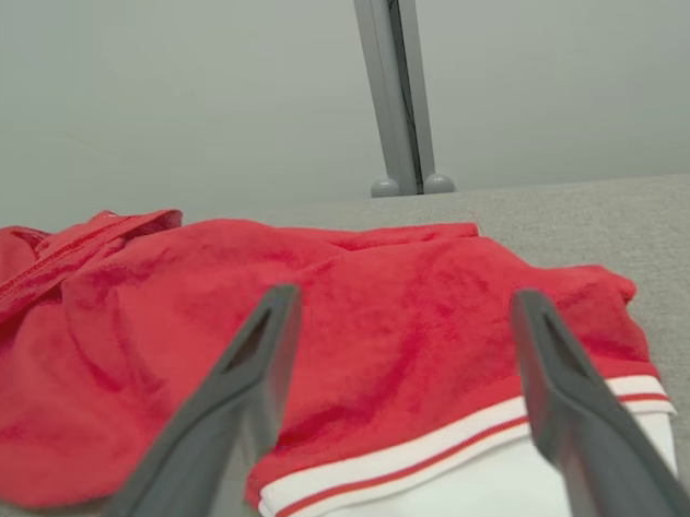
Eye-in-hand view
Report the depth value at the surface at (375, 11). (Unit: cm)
59.9 centimetres

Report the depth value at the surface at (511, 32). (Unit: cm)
57.0 centimetres

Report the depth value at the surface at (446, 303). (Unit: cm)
22.7 centimetres

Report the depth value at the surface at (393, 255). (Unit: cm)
24.7 centimetres

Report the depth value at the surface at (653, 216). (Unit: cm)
30.7 centimetres

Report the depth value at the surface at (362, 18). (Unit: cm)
60.4 centimetres

